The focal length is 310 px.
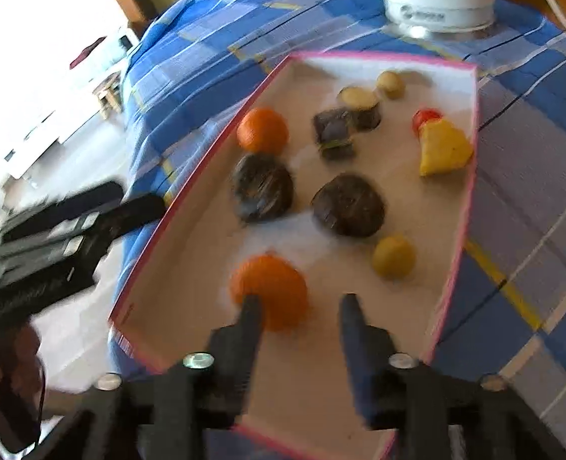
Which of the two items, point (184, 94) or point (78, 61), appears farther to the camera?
point (78, 61)

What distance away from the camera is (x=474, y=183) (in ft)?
0.596

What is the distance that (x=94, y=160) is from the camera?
61.27 inches

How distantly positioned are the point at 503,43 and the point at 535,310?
1.044 ft

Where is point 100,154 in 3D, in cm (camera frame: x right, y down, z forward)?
(-109.3, -43.6, 156.3)

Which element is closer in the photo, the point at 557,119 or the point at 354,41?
the point at 557,119

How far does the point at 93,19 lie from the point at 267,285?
3025 millimetres

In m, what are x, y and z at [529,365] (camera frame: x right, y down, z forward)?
(0.134, 0.077, 0.118)

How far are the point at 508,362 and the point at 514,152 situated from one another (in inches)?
6.07

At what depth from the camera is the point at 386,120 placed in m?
0.231

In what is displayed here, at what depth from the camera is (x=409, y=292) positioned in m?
0.161

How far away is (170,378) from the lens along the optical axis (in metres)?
0.069

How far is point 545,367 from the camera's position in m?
0.113

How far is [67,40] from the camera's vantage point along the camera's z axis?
182.5cm

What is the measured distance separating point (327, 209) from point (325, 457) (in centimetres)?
13.6

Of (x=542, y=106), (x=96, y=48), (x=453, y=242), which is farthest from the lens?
(x=96, y=48)

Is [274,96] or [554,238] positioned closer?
[554,238]

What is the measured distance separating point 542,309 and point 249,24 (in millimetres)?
582

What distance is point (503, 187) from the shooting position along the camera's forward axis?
173 mm

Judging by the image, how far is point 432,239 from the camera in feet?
0.561

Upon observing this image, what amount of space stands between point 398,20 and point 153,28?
2.129 ft

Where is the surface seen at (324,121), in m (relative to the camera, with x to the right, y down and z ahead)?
(0.028, -0.074, 0.202)

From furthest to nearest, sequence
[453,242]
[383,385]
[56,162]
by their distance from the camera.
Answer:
[56,162] > [453,242] > [383,385]
